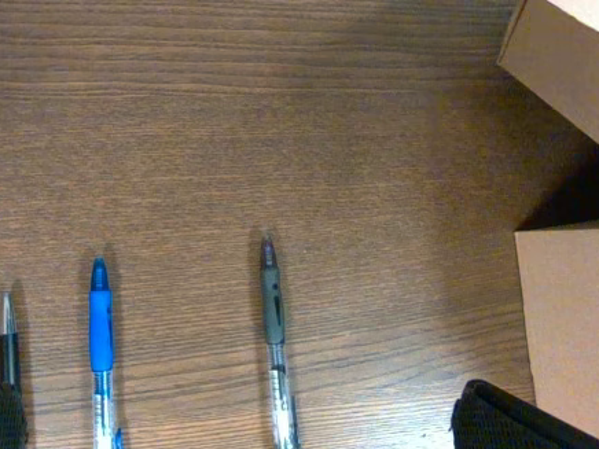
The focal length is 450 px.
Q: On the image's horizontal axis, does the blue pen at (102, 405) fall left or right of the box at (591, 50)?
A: left
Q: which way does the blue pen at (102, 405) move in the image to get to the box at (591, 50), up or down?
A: up
